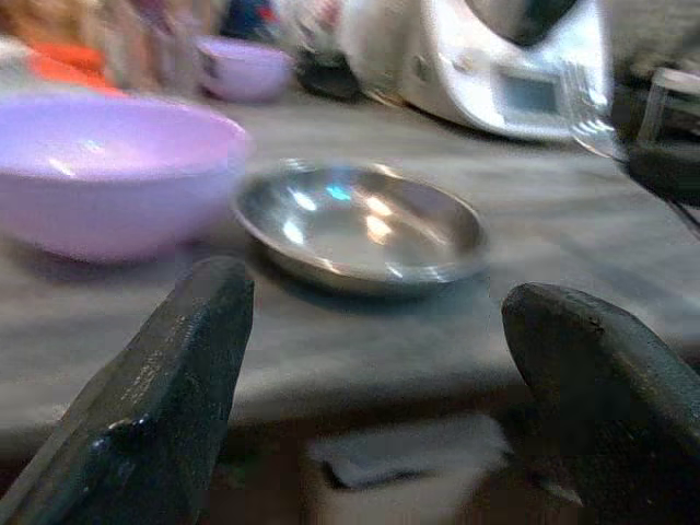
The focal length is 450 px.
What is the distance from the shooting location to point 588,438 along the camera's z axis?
72 mm

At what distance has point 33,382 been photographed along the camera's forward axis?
156mm

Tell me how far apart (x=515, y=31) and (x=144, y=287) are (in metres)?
0.608

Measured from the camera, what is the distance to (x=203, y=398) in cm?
7.1

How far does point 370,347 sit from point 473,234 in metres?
0.115

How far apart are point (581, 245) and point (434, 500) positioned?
643 millimetres

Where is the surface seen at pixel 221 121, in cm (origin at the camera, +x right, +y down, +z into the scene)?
(-8.0, -8.7, 26.9)

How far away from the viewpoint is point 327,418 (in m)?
0.182

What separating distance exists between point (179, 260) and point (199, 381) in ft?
0.575

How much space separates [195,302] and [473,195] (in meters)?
0.349

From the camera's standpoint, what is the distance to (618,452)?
66 mm

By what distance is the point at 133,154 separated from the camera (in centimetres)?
27.1

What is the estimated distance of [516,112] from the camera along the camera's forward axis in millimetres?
598

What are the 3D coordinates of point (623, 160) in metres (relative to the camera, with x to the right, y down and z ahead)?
(0.156, -0.060, 0.255)

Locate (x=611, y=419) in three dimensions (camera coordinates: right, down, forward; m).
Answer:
(0.039, 0.023, 0.067)

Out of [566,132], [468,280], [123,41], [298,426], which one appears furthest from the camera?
[566,132]

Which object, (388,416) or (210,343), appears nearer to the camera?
(210,343)

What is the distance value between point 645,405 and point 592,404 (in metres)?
0.011

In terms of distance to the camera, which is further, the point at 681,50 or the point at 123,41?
the point at 681,50

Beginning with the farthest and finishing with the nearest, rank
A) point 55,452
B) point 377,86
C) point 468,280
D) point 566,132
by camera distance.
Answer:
point 377,86 → point 566,132 → point 468,280 → point 55,452

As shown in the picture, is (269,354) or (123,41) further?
(123,41)

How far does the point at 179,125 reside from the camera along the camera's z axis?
27.5cm

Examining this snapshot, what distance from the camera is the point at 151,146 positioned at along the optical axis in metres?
0.274
